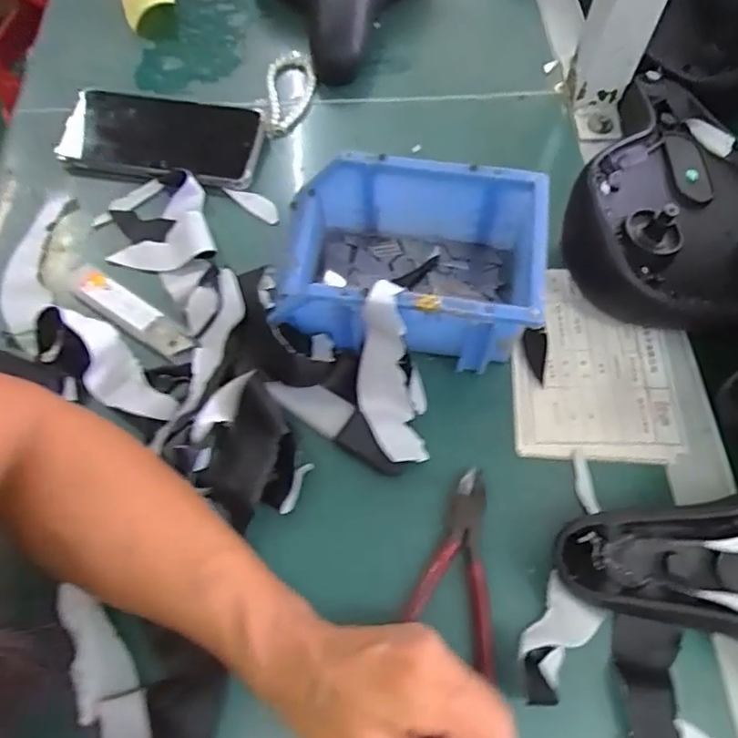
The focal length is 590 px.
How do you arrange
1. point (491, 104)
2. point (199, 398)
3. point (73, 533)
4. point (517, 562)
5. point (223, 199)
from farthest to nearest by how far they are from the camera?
point (491, 104), point (223, 199), point (199, 398), point (517, 562), point (73, 533)

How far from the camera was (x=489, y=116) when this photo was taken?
1.851ft

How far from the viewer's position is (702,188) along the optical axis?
44.4cm

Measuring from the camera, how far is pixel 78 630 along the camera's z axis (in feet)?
1.102

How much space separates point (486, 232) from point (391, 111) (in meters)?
0.195

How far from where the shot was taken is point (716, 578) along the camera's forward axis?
318 mm

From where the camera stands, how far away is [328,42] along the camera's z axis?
535mm

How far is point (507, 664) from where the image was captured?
1.117 feet

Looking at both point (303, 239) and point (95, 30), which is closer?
point (303, 239)

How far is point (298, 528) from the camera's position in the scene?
367mm

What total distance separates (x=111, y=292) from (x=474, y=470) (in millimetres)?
289

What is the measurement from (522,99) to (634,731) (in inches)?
19.64

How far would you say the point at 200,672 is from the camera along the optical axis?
0.339 m

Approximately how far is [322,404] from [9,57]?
1.564 m

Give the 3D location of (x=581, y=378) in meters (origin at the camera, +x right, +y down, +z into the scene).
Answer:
(0.149, 0.007, 0.416)

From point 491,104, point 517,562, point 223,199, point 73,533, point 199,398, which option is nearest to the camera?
point 73,533

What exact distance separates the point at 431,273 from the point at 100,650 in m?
0.323

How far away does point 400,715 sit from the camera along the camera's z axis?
26.4 cm

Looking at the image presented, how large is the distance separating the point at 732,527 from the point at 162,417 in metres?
0.346

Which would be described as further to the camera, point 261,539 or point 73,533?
point 261,539

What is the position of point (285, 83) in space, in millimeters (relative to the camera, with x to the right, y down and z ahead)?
(-79, -271, 563)

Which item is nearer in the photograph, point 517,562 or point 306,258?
point 517,562

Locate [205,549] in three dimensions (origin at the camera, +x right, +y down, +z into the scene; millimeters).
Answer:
(-87, 96, 316)
